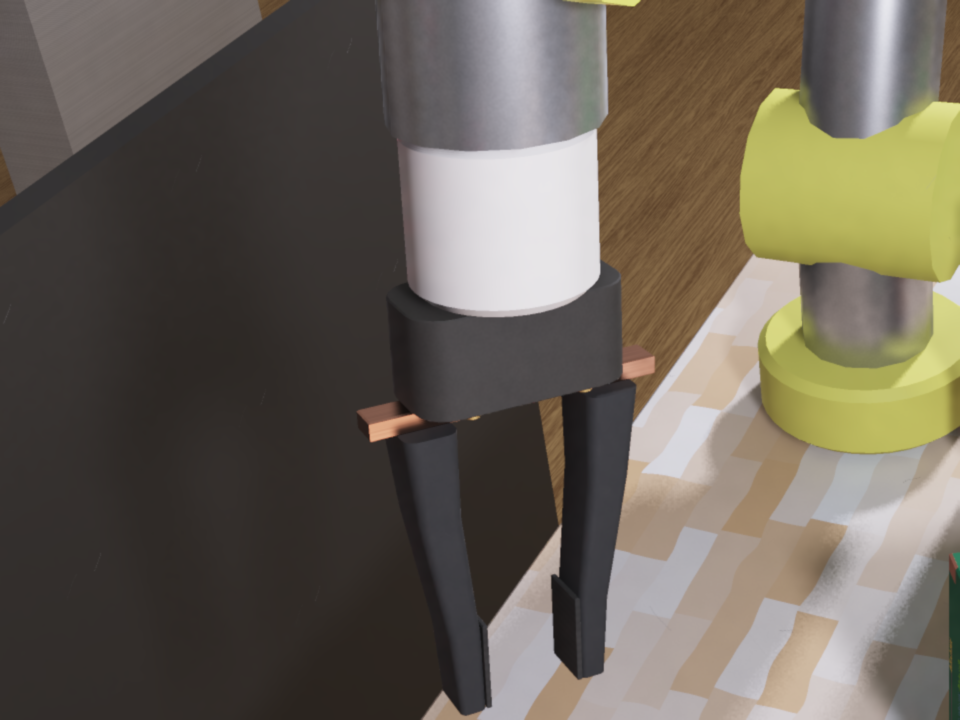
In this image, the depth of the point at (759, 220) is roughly 706 mm.
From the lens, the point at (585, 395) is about 467 mm away.
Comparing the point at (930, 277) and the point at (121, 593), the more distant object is the point at (121, 593).
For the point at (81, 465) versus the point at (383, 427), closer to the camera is the point at (383, 427).
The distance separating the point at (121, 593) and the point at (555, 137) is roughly 505 mm.
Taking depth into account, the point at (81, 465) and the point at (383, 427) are 391 mm apart.
